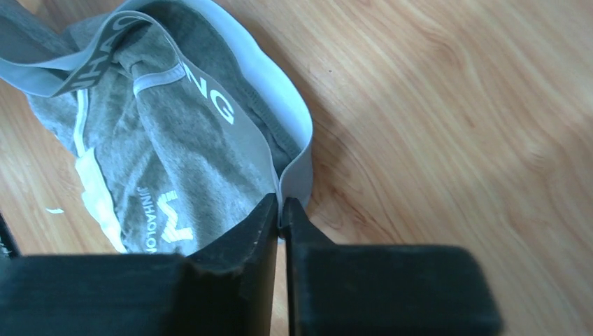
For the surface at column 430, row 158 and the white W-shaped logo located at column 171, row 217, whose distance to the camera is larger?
the white W-shaped logo located at column 171, row 217

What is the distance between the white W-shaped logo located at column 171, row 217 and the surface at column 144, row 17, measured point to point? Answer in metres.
approximately 0.119 m

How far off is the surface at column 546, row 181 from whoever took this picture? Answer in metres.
approximately 0.118 m

